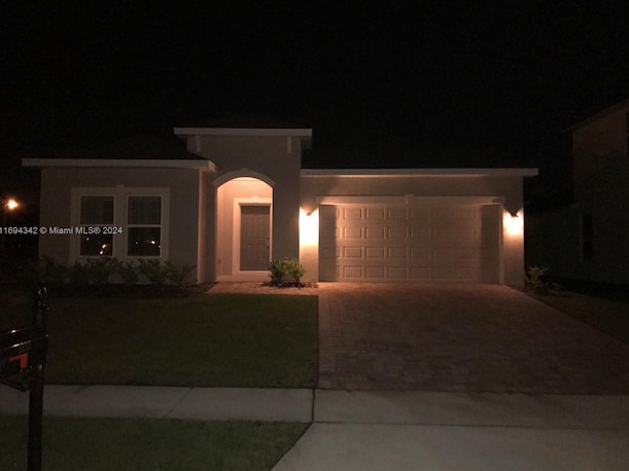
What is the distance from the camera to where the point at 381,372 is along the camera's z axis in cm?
714

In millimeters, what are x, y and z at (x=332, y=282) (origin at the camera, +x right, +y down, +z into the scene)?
(465, 1240, 14201)

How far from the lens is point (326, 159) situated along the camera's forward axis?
15426 millimetres

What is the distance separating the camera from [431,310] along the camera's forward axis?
10.8 m

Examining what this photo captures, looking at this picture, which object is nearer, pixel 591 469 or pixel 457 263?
pixel 591 469

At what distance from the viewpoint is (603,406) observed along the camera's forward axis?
5.98 metres

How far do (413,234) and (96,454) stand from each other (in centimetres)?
1097

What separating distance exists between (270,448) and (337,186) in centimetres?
999

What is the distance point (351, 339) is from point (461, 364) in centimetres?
186

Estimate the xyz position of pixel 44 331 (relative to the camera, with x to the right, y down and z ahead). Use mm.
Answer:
(-1960, 699, 3923)

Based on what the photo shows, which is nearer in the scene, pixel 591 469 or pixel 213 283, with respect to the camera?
pixel 591 469

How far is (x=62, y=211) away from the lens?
42.4 feet

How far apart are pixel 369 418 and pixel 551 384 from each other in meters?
2.71

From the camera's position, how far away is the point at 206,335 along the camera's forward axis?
860cm

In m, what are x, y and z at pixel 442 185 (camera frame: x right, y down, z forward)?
(3.40, -1.33, 14.21)

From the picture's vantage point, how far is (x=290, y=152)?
14014 millimetres

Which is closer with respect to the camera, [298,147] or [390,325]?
[390,325]

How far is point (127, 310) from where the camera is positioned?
10347mm

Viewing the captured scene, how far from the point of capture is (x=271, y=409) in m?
5.74

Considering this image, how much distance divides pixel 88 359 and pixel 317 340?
3333mm

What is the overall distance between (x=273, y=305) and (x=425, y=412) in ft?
17.6

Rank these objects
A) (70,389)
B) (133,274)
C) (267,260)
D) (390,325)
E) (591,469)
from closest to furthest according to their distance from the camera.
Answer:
(591,469)
(70,389)
(390,325)
(133,274)
(267,260)

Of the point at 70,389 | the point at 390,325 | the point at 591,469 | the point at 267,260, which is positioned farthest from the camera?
the point at 267,260
